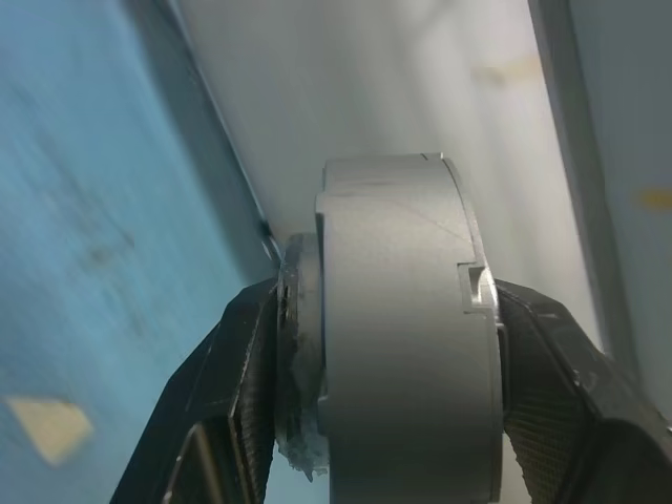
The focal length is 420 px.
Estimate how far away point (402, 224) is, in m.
0.08
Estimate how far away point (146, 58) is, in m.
0.45
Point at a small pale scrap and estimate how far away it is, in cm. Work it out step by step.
Location: (57, 427)
Endpoints: (27, 434), (73, 404)
Size in the image = sqrt((73 - 27)^2 + (434 - 404)^2) = 55 px
Physical size ≈ 2.0 cm
Distance = focal length * physical size / size in the image = 420 * 2.0 / 55 = 15.3 cm
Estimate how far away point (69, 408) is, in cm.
16.2
